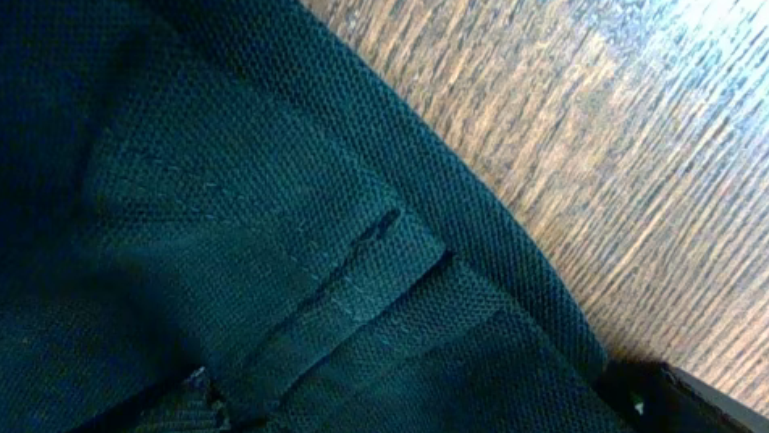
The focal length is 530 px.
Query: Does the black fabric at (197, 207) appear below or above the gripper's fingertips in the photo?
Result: above
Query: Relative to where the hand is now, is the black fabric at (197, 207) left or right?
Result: left
